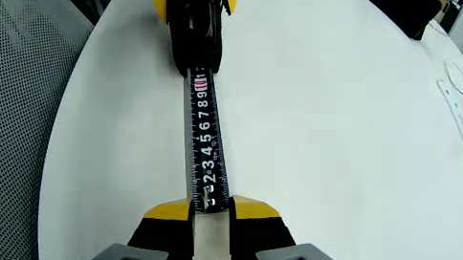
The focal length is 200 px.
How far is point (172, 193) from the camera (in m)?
0.13
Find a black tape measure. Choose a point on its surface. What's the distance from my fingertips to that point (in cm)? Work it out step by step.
Where the fingertips would meet: pixel (211, 196), depth ≈ 12.5 cm
Black tape measure: pixel (208, 164), depth ≈ 13.4 cm
Forward = object depth − fingertip depth = 13.4 − 12.5 = 0.9 cm
Right of the fingertips ≈ -0.3 cm
Down from the fingertips ≈ -2.0 cm
Distance = √(forward² + right² + down²) = √(0.9² + (-0.3)² + (-2.0)²) = 2.2 cm
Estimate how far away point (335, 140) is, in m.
0.15
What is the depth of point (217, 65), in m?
0.18
